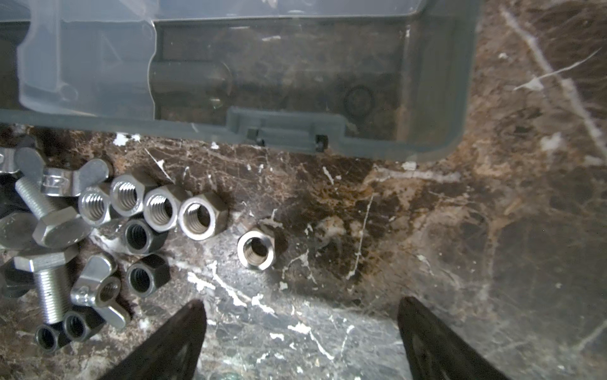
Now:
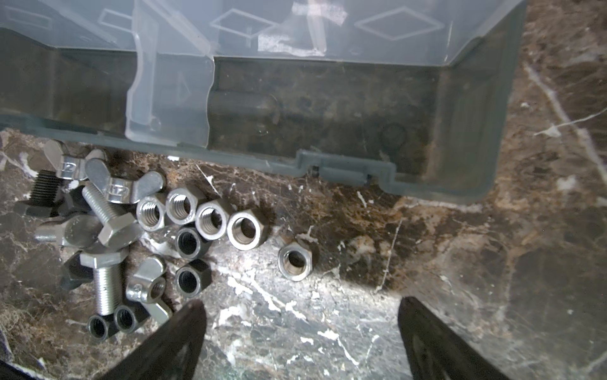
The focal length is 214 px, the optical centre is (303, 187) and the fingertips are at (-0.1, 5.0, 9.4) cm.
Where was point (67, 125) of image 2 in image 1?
out of view
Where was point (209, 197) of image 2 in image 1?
[161, 184]
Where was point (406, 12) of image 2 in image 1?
out of view
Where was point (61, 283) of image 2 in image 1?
[2, 291]
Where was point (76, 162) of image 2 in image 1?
[4, 152]
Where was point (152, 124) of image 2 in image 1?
[64, 92]
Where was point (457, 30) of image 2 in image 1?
out of view
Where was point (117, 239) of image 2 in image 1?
[56, 237]
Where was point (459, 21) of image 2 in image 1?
out of view
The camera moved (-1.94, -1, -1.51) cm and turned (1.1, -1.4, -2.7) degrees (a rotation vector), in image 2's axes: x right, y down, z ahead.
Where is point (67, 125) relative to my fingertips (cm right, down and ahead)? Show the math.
Match in image 1: out of view, so can't triangulate
Depth: about 17.5 cm
Right of the camera: about -19.4 cm
Down from the camera: about -4.8 cm
From the fingertips = (right, down, depth) - fingertips = (-19.4, -4.8, 17.5) - (-0.1, 5.0, 9.4) = (-19.3, -9.8, 8.1) cm
Between the fingers? no
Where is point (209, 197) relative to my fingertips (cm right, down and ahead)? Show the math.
Match in image 1: (161, 184)
Lens distortion: small
Without the rotation = (161, 184) rotated by (-1.1, 1.4, 2.7) degrees = (169, 182)
Disparity in x = 169 - 209 = -40 px
Pixels from centre = 169 - 303 = -134 px
Depth = (focal length * move right - pixels from centre * move ahead) / disparity = (214 * (-1.94) - (-134) * (-1.51)) / (-40) = (-415.16 - 202.34) / (-40) = -617.5 / (-40) = 15.4 cm
Right of the camera = (x - centre x) * depth / focal length = (209 - 303) * 15.4 / 214 = -6.8 cm
Down from the camera = (y - centre y) * depth / focal length = (197 - 187) * 15.4 / 214 = 0.7 cm
From the fingertips = (right, down, depth) - fingertips = (-6.8, 0.7, 15.4) - (-0.1, 5.0, 9.4) = (-6.7, -4.3, 6.0) cm
Between the fingers? no
